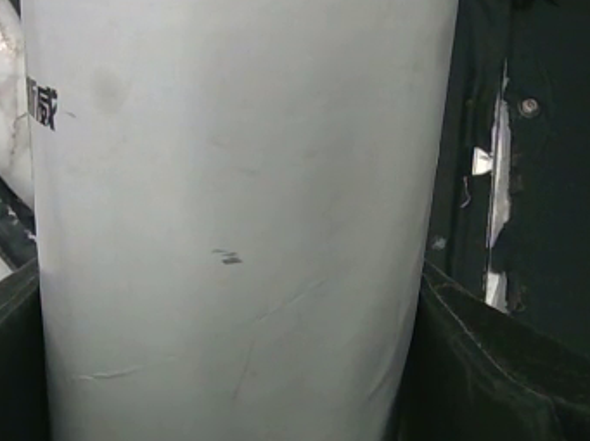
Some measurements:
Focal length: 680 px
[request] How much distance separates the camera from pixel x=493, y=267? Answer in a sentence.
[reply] I'd say 0.350 meters.
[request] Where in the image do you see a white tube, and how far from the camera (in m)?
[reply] x=241, y=101, 0.075 meters
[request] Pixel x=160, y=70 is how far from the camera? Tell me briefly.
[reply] 0.074 meters or so.
